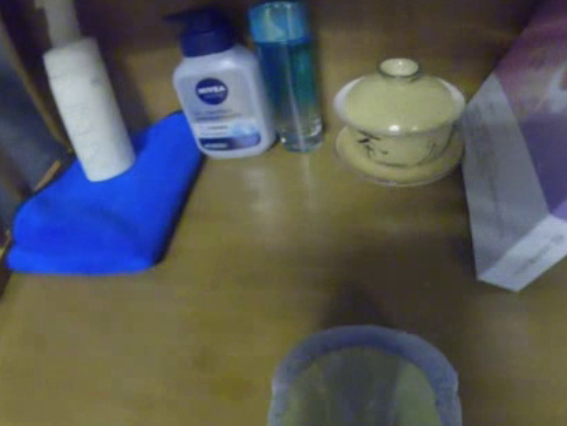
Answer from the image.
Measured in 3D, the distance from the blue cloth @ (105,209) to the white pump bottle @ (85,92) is 10 cm.
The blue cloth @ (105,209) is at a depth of 30 cm.
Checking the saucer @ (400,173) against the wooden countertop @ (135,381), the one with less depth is the wooden countertop.
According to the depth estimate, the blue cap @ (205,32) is 26 cm from the camera.
